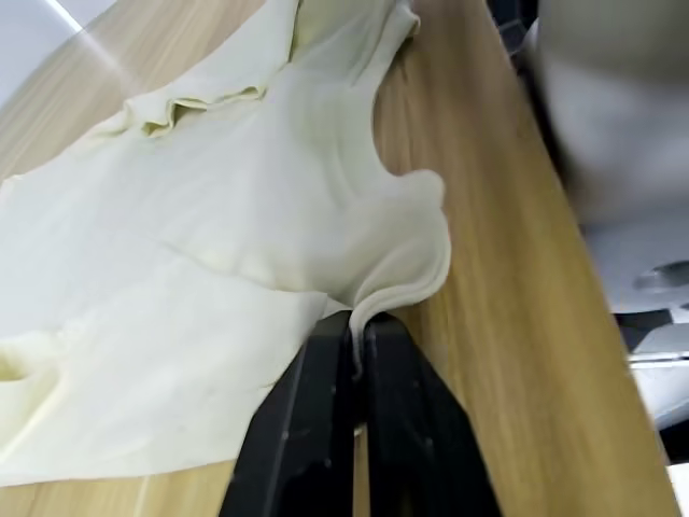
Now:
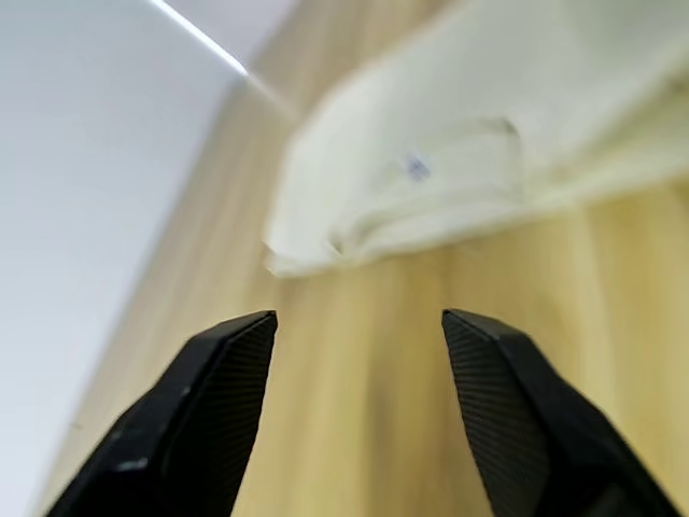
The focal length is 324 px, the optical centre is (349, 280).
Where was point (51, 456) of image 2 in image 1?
out of view
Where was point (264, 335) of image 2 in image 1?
on the gripper
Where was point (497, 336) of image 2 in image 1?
on the gripper
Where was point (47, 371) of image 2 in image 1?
out of view
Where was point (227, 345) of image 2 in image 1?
on the gripper
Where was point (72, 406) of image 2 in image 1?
out of view
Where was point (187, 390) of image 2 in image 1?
on the gripper
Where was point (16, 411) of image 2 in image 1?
out of view
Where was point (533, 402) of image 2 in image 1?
on the gripper
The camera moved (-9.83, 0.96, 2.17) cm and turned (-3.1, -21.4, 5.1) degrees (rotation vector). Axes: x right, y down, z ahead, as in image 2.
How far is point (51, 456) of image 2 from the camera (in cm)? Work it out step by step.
Match in image 1: out of view, so can't triangulate
Estimated depth ≈ 51.1 cm
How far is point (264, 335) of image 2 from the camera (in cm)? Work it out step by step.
Match in image 1: it moves with the camera, so can't triangulate
Estimated depth ≈ 8.9 cm
